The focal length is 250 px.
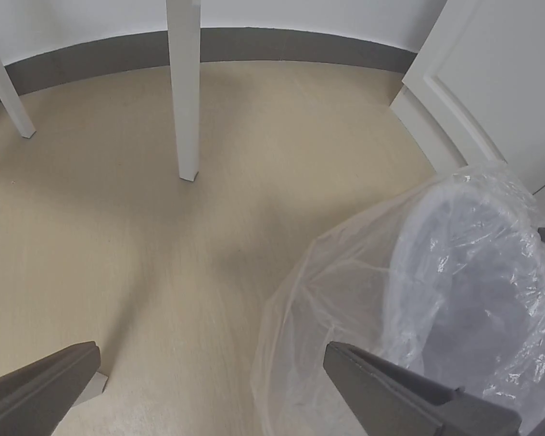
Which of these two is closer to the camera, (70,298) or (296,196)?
(70,298)

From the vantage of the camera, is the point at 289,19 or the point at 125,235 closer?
the point at 125,235

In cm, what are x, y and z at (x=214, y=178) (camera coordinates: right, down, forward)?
(-9.6, -6.7, 40.4)

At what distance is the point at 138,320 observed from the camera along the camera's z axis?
27.0 centimetres

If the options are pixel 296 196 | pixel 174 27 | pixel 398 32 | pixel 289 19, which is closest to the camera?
pixel 174 27

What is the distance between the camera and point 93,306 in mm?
257

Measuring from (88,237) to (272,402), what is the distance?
346 millimetres

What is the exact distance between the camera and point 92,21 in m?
0.353

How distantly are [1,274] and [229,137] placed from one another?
464mm

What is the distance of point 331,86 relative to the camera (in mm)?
644

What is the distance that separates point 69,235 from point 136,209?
11.3cm

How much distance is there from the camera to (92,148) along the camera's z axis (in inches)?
14.41

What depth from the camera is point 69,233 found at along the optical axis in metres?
0.288

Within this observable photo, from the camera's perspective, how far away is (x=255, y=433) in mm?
248

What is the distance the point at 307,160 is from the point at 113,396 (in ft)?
1.609

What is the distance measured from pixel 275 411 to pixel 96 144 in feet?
1.709

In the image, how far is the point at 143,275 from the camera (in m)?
0.298

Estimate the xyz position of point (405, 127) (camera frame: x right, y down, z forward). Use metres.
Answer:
(0.374, -0.243, 0.645)

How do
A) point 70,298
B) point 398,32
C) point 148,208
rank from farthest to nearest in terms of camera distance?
point 398,32 → point 148,208 → point 70,298

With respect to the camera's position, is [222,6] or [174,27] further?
[222,6]

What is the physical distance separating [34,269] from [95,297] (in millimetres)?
113

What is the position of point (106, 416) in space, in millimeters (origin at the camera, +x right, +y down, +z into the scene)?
(-185, 245, 201)

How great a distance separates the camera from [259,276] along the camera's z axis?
0.347 m
